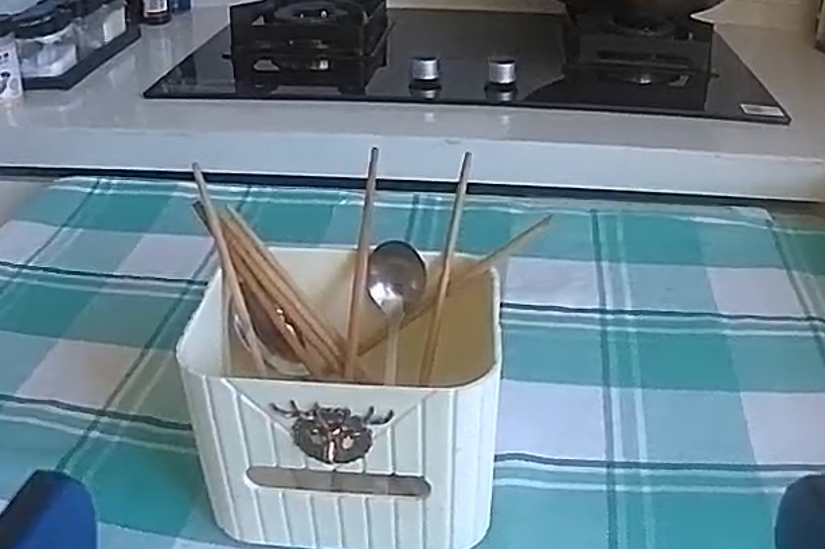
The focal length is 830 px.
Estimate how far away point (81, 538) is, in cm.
11.1
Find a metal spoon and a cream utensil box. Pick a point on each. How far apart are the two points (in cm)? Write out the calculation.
Metal spoon: pixel (397, 275), depth ≈ 48.0 cm
Cream utensil box: pixel (308, 463), depth ≈ 40.2 cm
Difference in the image plane ≈ 10.0 cm
Depth difference = 48.0 - 40.2 = 7.8 cm
Straight-line distance = sqrt(difference in the image plane^2 + depth difference^2) = sqrt(10.0^2 + 7.8^2) = 12.7 cm
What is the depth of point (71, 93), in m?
0.950
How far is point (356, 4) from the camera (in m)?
1.109
